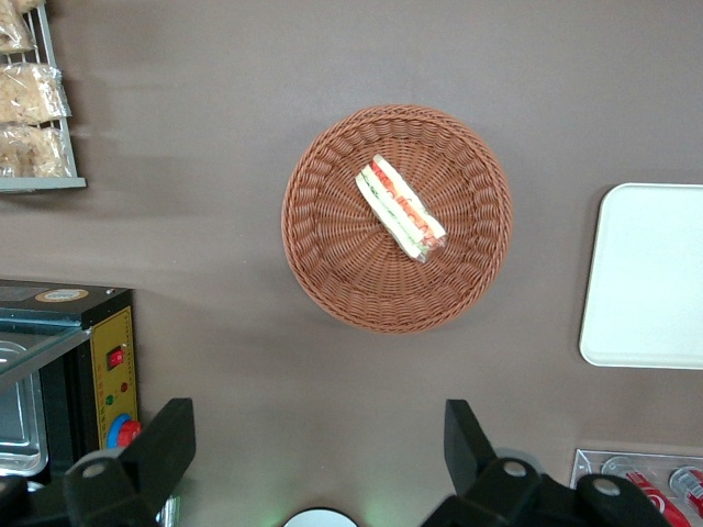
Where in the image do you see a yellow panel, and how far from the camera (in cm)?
(111, 380), 58.1 cm

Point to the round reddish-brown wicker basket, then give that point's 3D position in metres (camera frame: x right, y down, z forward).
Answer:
(328, 240), at (-0.035, -0.039, 0.593)

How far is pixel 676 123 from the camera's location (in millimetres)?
556

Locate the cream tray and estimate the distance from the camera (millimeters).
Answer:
(648, 275), 599 millimeters

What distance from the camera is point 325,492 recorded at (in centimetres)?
69.8

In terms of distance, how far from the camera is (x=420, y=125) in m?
0.524

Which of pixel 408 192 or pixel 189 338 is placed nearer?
pixel 408 192

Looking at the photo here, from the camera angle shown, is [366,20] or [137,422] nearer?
[366,20]

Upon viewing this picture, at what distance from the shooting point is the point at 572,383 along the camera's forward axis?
0.641m

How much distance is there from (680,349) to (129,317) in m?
0.807

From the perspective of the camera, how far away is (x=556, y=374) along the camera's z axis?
63.9 centimetres

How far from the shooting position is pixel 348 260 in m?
0.598

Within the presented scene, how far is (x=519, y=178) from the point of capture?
1.898 ft

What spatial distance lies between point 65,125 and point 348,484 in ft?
2.201

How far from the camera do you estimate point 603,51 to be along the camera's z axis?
540 mm

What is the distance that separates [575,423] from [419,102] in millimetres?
534

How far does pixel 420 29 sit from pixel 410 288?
13.37 inches

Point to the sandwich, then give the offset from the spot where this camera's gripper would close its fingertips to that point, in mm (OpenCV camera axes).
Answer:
(402, 205), offset (69, -127, 338)

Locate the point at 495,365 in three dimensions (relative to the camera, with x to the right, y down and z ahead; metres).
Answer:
(0.213, 0.144, 0.639)

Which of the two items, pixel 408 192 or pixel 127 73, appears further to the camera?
pixel 127 73

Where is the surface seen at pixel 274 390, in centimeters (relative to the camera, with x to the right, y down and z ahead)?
(-12.5, 18.8, 66.1)
